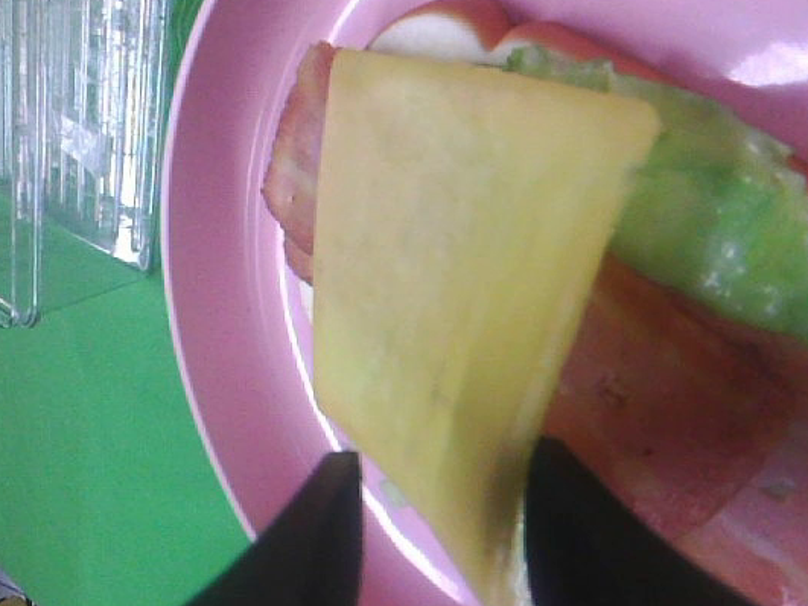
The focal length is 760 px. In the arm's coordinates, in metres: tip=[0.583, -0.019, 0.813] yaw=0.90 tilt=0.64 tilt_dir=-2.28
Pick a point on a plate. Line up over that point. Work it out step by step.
Plate: pixel (761, 34)
Spot straight below the gripper: (453, 480)
Error right in the image ≈ 0.023 m
Error up in the image ≈ 0.069 m
Image right, in the arm's axes = (cos(yaw), sin(yaw)) = (cos(0.90), sin(0.90)) = (0.622, 0.783)
Image up, in the arm's axes = (-sin(yaw), cos(yaw)) = (-0.783, 0.622)
Move = error right × image right + error up × image up = 0.023 × (0.622, 0.783) + 0.069 × (-0.783, 0.622) = (-0.040, 0.061) m
Target = tip + move = (0.583, -0.019) + (-0.040, 0.061) = (0.543, 0.042) m
Distance to move = √((-0.040)² + 0.061²) = 0.073 m
Lined up already (within 0.02 m)? 0.073 ≥ 0.02, so no
